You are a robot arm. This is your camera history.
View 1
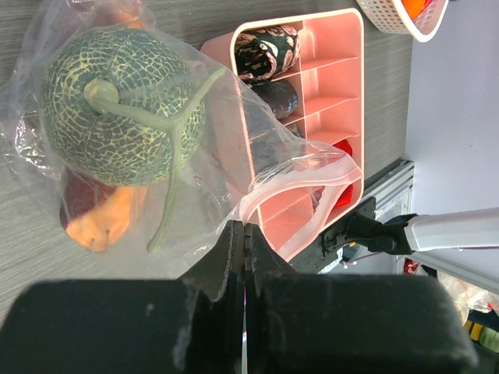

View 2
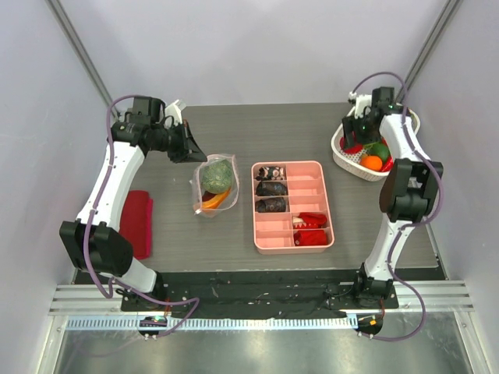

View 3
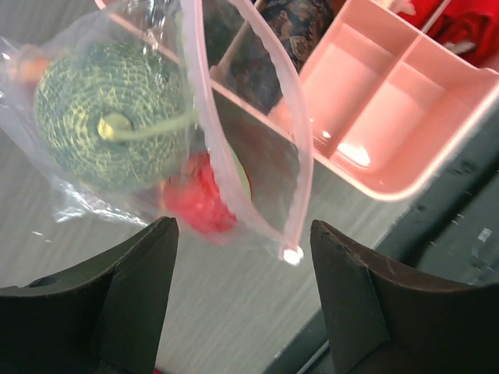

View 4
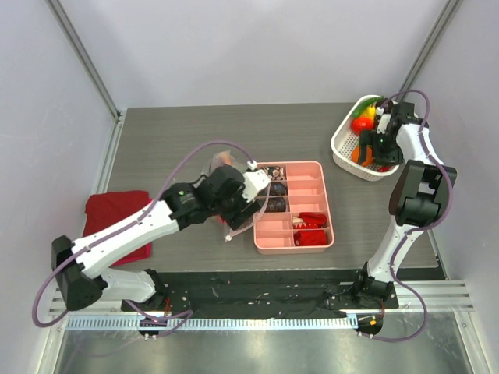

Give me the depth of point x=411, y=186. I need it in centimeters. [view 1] 86.9
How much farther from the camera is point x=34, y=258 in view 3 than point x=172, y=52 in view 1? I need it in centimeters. 16.0
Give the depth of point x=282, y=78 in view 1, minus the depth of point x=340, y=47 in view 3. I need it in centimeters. 9.4
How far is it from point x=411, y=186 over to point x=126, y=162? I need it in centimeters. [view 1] 85.0
